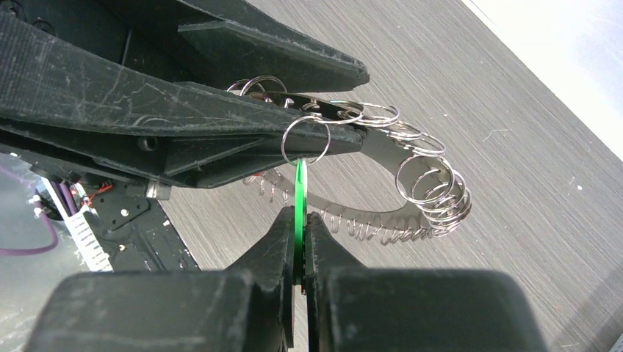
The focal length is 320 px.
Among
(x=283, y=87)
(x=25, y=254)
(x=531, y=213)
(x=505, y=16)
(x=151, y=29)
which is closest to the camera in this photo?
(x=151, y=29)

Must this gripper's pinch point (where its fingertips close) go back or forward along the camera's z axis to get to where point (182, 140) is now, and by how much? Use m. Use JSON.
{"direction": "back", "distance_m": 0.025}

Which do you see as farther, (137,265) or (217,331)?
(137,265)

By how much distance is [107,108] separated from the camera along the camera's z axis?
8.2 cm

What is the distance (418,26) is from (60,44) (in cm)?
67.5

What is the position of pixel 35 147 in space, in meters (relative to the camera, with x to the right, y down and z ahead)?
(-0.082, -0.010, 0.095)

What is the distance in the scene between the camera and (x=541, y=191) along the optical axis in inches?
21.36

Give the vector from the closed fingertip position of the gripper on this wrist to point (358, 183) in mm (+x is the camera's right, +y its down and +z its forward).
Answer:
(88, -12, 377)

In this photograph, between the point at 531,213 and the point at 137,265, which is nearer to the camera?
the point at 137,265

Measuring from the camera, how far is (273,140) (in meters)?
0.117

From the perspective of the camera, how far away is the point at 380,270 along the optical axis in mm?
35

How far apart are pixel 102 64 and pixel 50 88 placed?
0.014 m

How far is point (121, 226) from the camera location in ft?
1.567

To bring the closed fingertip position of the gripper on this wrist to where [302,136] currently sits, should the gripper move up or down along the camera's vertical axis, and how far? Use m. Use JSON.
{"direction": "up", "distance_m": 0.034}

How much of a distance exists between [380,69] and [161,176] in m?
0.545

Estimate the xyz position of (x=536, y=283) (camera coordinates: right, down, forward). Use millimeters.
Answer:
(363, 164, 498)

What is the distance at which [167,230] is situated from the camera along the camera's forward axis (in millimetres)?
484

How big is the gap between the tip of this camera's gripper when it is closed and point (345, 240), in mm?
364

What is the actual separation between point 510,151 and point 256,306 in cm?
63.9

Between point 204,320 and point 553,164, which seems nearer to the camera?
point 204,320

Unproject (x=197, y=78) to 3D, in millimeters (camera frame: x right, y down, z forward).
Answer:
(-50, -47, 144)

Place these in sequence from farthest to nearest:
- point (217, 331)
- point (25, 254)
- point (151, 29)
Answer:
point (25, 254), point (151, 29), point (217, 331)

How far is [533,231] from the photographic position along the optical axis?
522mm

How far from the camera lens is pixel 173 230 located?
1.591 feet

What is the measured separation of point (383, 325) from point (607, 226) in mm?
709

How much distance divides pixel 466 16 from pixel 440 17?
55 millimetres

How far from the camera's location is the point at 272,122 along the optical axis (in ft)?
0.352
